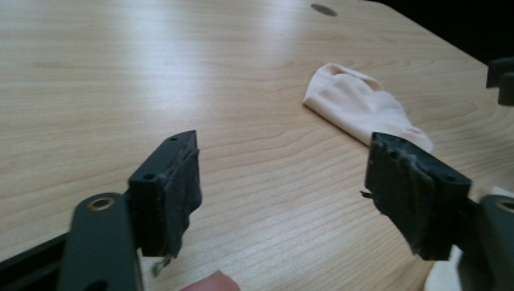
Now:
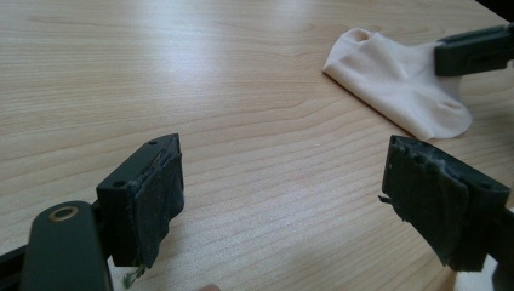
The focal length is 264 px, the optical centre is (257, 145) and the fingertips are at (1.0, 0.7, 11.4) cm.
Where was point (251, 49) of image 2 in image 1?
[236, 85]
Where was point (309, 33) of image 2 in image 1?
[289, 69]
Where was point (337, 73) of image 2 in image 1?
[316, 104]
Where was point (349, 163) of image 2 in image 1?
[328, 186]
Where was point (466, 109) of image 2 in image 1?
[425, 134]
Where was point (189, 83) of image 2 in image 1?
[180, 118]
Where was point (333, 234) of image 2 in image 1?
[315, 252]
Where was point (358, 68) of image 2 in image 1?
[334, 100]
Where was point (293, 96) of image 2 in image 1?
[275, 127]
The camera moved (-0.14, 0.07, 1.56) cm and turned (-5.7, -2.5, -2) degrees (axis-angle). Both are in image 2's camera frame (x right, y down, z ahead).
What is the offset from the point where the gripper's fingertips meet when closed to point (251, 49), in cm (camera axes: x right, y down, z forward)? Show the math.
Match in image 1: (236, 85)
Lens distortion: small
Without the rotation = (236, 85) rotated by (5.7, 2.5, 2) degrees = (250, 56)
Disparity in y = 56 - 49 = 7 px, too small to triangulate
Depth: about 19.7 cm
Right of the camera = (x - centre x) * depth / focal length = (251 - 257) * 19.7 / 264 = -0.4 cm
Down from the camera = (y - centre y) * depth / focal length = (49 - 145) * 19.7 / 264 = -7.2 cm
From the fingertips = (right, down, depth) - fingertips = (-0.4, -7.2, 19.7) - (1.0, 0.7, 11.4) = (-1.4, -7.9, 8.3) cm
Between the fingers? no
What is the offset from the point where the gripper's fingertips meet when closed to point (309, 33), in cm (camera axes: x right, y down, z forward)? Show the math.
Match in image 1: (289, 69)
Lens distortion: small
Without the rotation = (289, 69) rotated by (5.7, 2.5, 2) degrees = (305, 40)
Disparity in y = 40 - 33 = 7 px, too small to triangulate
Depth: about 23.7 cm
Right of the camera = (x - centre x) * depth / focal length = (309 - 257) * 23.7 / 264 = 4.7 cm
Down from the camera = (y - centre y) * depth / focal length = (33 - 145) * 23.7 / 264 = -10.1 cm
From the fingertips = (right, down, depth) - fingertips = (4.7, -10.1, 23.7) - (1.0, 0.7, 11.4) = (3.7, -10.8, 12.3) cm
Between the fingers? no
